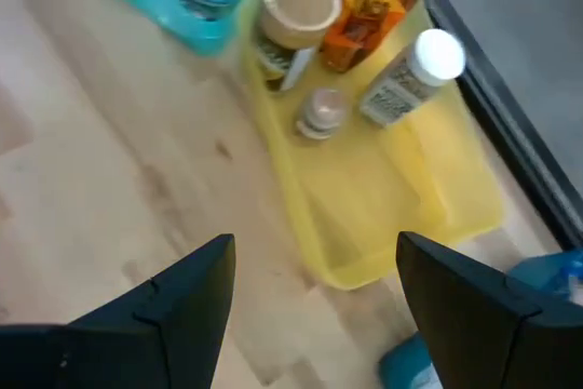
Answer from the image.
[request] The length of the white-lidded jar at (428,64) is what?
A) 7.7 inches
B) 28.3 inches
C) 14.8 inches
D) 4.0 inches
[reply] D
[request] Set the gripper width for the white-lidded jar at (428,64): how wide is it?
A) 3.6 inches
B) 7.5 inches
C) 1.7 inches
[reply] C
[request] Which one is deeper in the image, the white-lidded jar at (428,64) or the yellow bin at (377,183)?
A) the yellow bin
B) the white-lidded jar
[reply] A
